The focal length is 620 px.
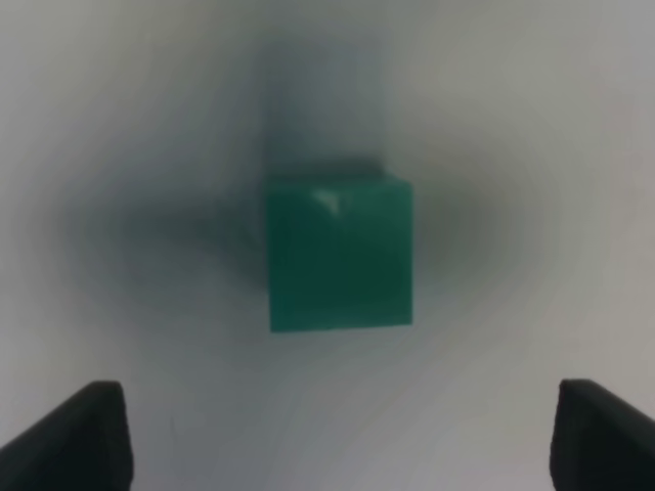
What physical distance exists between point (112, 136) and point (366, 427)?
143 millimetres

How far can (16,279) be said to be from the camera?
21.9cm

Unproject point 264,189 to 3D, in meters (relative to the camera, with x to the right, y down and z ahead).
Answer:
(-0.022, -0.019, 0.220)

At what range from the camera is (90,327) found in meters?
0.225

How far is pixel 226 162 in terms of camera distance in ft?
0.711

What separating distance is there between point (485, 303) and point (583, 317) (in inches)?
1.57

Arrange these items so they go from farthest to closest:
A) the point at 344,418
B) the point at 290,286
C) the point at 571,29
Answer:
the point at 344,418, the point at 571,29, the point at 290,286

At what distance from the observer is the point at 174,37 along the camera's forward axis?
20.6 cm

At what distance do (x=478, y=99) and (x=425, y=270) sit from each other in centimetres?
6.4

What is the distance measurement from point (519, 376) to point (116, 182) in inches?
6.62

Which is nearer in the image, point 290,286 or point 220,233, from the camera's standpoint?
point 290,286

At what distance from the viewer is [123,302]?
22.4 cm

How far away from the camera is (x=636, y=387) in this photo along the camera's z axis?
252mm

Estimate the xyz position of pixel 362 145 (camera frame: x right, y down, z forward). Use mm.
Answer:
(13, -34, 220)

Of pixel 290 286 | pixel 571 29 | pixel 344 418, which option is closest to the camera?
pixel 290 286

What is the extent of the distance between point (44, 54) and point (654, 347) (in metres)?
0.248

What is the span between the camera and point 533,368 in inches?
9.68

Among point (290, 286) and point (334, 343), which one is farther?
point (334, 343)

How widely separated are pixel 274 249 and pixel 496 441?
134mm

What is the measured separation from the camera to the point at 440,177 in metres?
0.225

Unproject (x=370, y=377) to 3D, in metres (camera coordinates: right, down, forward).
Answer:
(0.017, 0.052, 0.240)

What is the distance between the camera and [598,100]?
0.738ft
